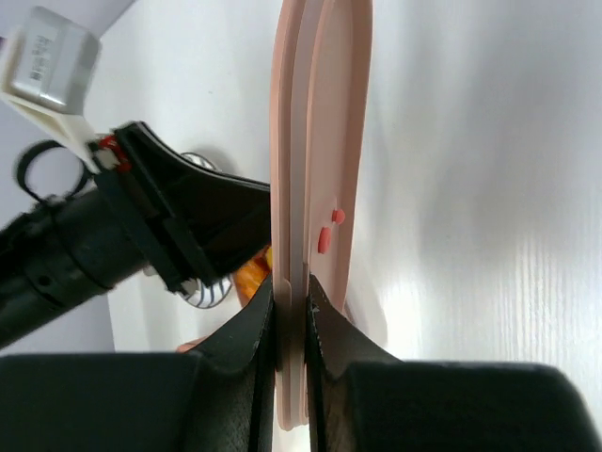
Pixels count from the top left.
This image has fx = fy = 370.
Give the depth of the spot at pixel (x=360, y=239) relative to the camera. Use inches. Number only.
12.5
Give the depth of the grey tag at pixel (x=51, y=52) relative to the camera. Use inches. Number only.
6.7
Give the depth of the spot at pixel (x=543, y=122) relative to the camera. Use inches. Number only.
8.6
